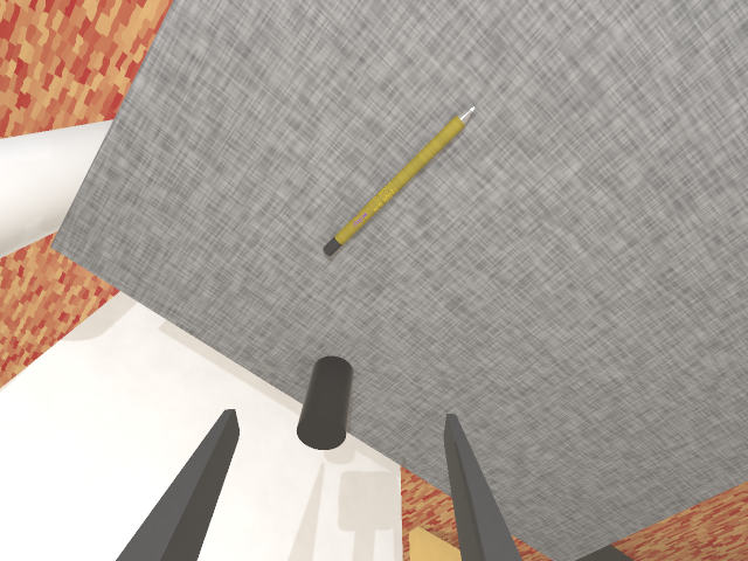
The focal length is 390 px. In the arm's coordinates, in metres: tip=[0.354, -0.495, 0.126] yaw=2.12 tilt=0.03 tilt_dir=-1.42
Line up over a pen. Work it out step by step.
Pen: pixel (399, 180)
Spot straight below the gripper: (369, 221)
Offset right in the picture ≈ 0.020 m
Offset up in the picture ≈ 0.032 m
Picture right, in the arm's axes = (cos(yaw), sin(yaw)) = (cos(2.12), sin(2.12)) = (-0.522, 0.853)
Picture up, in the arm's axes = (-sin(yaw), cos(yaw)) = (-0.853, -0.522)
Move = offset right × picture right + offset up × picture up = 0.020 × (-0.522, 0.853) + 0.032 × (-0.853, -0.522) = (-0.038, 0.000) m
Goal = tip + move = (0.354, -0.495) + (-0.038, 0.000) = (0.316, -0.495) m
Distance to move = √((-0.038)² + 0.000²) = 0.038 m
Lined up before the move (within 0.02 m)? 0.038 ≥ 0.02, so no
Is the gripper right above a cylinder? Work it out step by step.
Cylinder: pixel (326, 404)
Spot straight below the gripper: (369, 221)
Offset right in the picture ≈ -0.028 m
Offset up in the picture ≈ -0.125 m
Picture right, in the arm's axes = (cos(yaw), sin(yaw)) = (cos(2.12), sin(2.12)) = (-0.522, 0.853)
Picture up, in the arm's axes = (-sin(yaw), cos(yaw)) = (-0.853, -0.522)
Move = offset right × picture right + offset up × picture up = -0.028 × (-0.522, 0.853) + (-0.125) × (-0.853, -0.522) = (0.121, 0.041) m
Goal = tip + move = (0.354, -0.495) + (0.121, 0.041) = (0.475, -0.454) m
Distance to move = √(0.121² + 0.041²) = 0.128 m
Lined up (within 0.02 m)? 0.128 ≥ 0.02, so no
